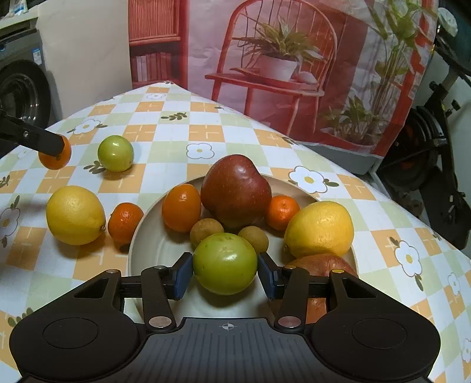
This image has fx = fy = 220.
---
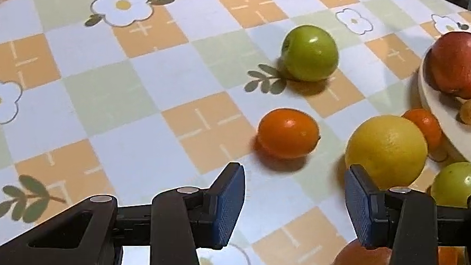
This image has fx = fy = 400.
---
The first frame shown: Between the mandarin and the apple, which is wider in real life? apple
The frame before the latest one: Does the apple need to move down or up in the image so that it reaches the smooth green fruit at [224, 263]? down
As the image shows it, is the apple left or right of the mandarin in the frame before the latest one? right
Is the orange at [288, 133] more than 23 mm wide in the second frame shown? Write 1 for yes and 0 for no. 1
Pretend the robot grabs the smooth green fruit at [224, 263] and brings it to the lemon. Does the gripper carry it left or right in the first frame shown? left
